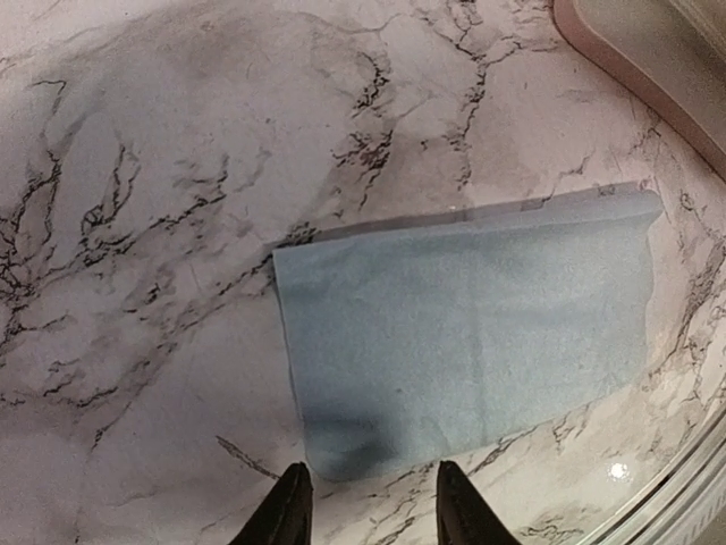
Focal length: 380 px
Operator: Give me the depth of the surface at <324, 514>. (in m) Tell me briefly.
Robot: Approximately 0.108 metres.
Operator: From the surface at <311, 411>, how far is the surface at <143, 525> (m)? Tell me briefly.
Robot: Straight line: 0.075 metres.
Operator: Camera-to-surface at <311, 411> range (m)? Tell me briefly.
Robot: Approximately 0.105 metres.
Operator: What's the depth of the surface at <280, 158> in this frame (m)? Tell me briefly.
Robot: About 0.100 metres.
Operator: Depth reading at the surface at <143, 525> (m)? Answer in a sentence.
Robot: The camera is 0.096 metres from the surface at <143, 525>.
